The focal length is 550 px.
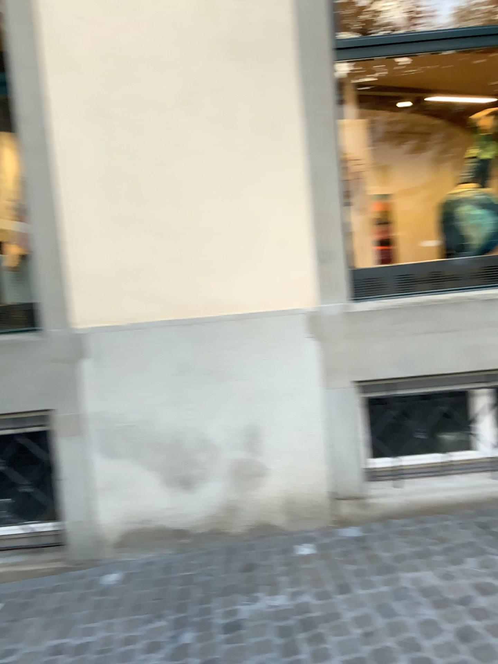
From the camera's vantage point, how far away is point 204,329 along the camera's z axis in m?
2.91

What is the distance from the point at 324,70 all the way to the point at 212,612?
2.60 metres

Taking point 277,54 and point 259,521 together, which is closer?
point 277,54

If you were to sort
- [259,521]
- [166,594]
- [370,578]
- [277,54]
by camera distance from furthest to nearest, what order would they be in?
1. [259,521]
2. [277,54]
3. [166,594]
4. [370,578]

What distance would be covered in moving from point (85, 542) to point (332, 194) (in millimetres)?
2294

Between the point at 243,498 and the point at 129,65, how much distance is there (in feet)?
7.64

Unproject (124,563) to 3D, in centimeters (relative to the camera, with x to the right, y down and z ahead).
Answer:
(-66, 127, 294)

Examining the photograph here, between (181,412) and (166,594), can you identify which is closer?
(166,594)

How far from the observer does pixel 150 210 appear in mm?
2875

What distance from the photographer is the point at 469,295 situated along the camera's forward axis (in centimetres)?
286

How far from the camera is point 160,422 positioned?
9.69ft

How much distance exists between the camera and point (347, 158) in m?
2.82

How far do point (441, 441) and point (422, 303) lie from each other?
2.61 feet

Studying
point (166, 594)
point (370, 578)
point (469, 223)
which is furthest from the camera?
point (469, 223)

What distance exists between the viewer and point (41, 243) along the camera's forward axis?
324 centimetres

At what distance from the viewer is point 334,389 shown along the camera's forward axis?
9.48 ft

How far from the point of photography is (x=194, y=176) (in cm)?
285

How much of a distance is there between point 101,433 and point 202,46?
2.07m

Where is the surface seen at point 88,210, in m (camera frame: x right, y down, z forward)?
(-0.83, -0.60, 2.89)

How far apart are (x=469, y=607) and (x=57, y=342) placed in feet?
7.44

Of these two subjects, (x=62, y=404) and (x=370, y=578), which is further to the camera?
(x=62, y=404)

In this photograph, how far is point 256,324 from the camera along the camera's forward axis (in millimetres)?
2891

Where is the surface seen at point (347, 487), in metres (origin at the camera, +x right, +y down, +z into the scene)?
(0.53, 0.86, 2.92)
